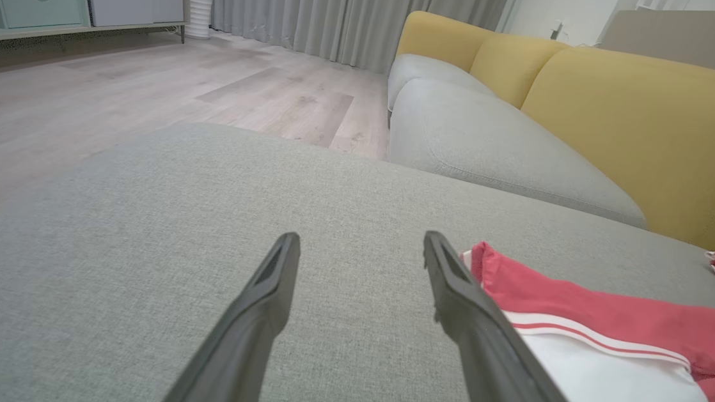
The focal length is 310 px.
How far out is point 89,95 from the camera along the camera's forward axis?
1.341 metres

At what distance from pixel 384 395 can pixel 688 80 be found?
3.586ft

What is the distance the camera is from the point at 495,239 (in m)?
0.340

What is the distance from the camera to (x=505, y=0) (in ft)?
10.507

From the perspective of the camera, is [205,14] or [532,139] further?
[205,14]

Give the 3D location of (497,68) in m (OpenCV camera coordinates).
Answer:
(0.907, -0.860, 2.039)

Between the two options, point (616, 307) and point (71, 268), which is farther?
point (616, 307)

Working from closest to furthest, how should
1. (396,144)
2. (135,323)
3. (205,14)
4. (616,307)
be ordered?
(135,323) < (616,307) < (396,144) < (205,14)

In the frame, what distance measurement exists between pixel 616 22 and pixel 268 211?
203.9 cm

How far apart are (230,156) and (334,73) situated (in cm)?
285.1

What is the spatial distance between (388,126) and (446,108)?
37.55 inches

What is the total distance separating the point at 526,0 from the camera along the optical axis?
2.687 meters

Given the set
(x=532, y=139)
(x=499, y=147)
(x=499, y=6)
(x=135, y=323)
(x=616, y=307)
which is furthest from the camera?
(x=499, y=6)

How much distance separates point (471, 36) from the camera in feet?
8.407

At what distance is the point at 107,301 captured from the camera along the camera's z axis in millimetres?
194

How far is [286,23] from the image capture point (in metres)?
3.488

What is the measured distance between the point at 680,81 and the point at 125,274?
1.205m

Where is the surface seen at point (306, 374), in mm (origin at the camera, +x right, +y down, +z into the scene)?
(-31, 105, 184)

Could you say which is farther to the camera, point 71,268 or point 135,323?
point 71,268

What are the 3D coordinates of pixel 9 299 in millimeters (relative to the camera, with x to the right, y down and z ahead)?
(-217, 61, 182)

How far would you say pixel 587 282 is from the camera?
1.015ft

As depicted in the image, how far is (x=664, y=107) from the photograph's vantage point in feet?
2.582

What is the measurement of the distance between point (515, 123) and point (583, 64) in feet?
1.490
